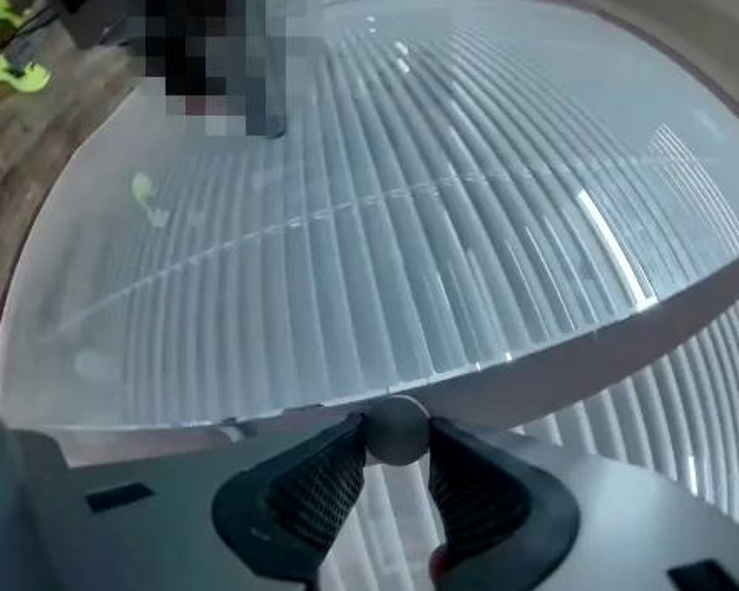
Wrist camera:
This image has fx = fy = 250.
Looking through the camera, the tilt wand near x=395, y=432 is about 11.4 cm away.
From the camera, the surface at x=273, y=419 is more distant than the surface at x=550, y=409 by 2.9 cm.
The distance between the lens and the surface at x=422, y=427 is 11.3 cm.
